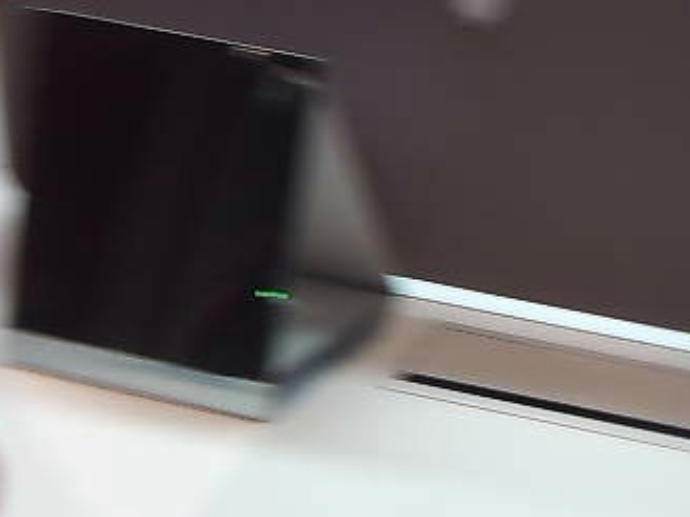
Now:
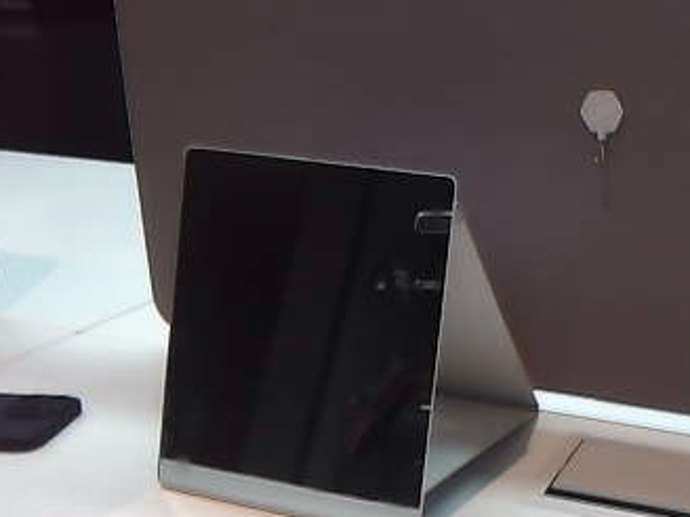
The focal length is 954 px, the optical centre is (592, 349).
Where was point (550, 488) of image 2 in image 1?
[406, 373]
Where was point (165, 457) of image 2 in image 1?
[15, 327]
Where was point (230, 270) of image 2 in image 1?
[73, 142]
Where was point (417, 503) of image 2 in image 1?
[272, 385]
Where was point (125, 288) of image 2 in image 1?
out of view
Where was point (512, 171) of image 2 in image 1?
[376, 51]
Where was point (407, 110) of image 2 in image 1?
out of view
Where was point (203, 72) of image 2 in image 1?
out of view
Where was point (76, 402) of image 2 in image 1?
out of view
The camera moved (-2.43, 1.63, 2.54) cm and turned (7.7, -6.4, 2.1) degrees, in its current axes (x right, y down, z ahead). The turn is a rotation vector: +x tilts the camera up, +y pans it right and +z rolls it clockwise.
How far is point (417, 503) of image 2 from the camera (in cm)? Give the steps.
In image 1: (272, 385)
Lens distortion: small
Corrected for the turn = (272, 385) rotated by (-7.7, 6.4, -2.1) degrees = (387, 522)
Disparity in x = 387 − 417 = -30 px
Pixels from centre = 387 − 592 = -205 px
Depth = (focal length × move right − pixels from centre × move ahead) ÷ disparity = (954 × (-2.43) − (-205) × 2.54) ÷ (-30) = (-2318.22 − (-520.7)) ÷ (-30) = -1797.52 ÷ (-30) = 59.9 cm
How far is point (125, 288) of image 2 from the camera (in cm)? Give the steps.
In image 1: out of view, so can't triangulate
Depth by eye ≈ 105.2 cm
